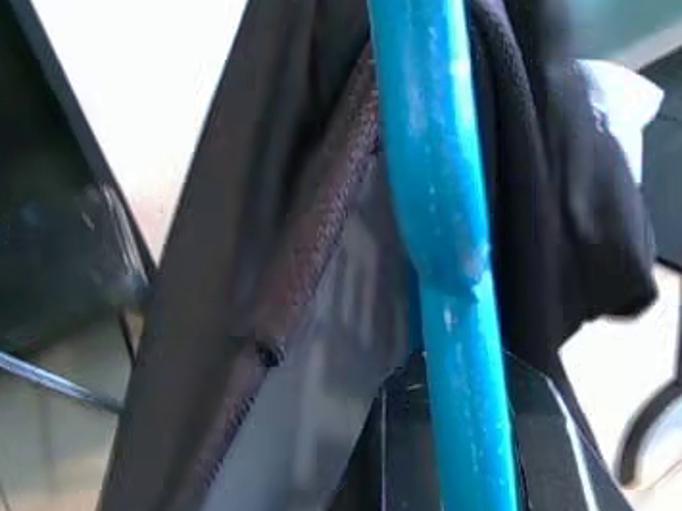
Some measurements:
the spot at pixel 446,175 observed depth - 5.9 centimeters
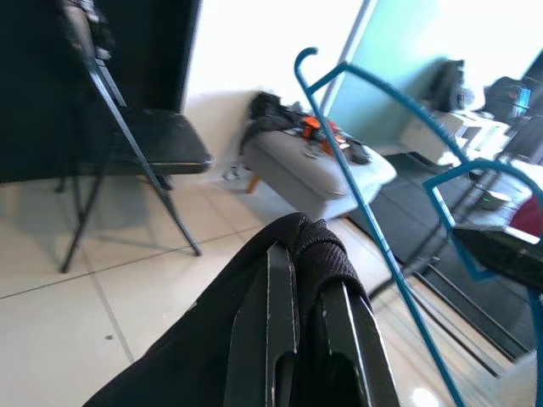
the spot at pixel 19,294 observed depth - 92.9 centimeters
